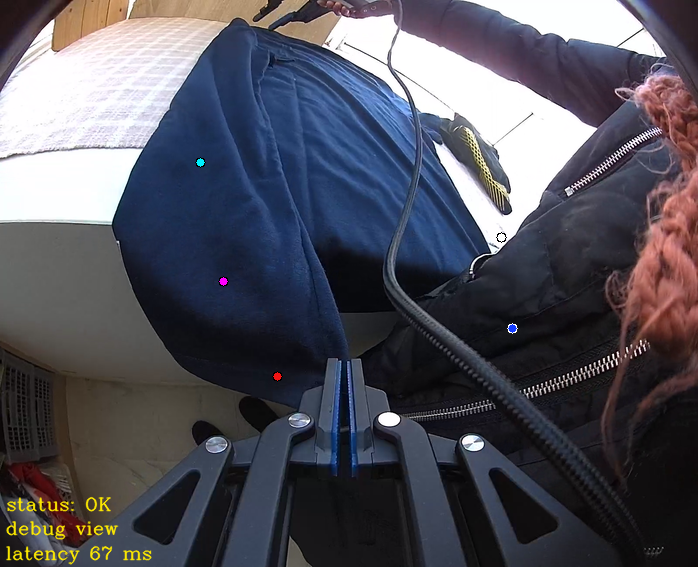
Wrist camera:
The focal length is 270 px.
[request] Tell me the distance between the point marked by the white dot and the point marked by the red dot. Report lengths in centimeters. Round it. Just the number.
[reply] 45
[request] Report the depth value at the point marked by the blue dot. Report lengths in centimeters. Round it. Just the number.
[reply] 16
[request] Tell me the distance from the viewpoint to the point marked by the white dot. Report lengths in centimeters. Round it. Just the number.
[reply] 42
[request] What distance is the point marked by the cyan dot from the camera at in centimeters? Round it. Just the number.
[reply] 13
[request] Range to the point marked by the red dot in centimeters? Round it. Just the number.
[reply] 14
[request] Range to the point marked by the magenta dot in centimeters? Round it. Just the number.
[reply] 13
